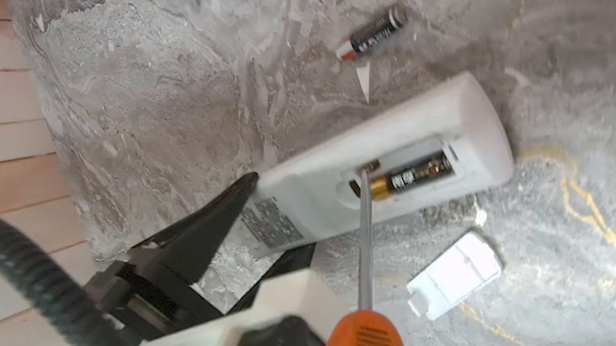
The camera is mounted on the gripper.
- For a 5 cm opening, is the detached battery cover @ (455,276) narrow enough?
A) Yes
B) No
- A
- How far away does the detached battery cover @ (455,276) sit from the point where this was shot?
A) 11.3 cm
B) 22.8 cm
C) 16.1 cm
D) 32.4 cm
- B
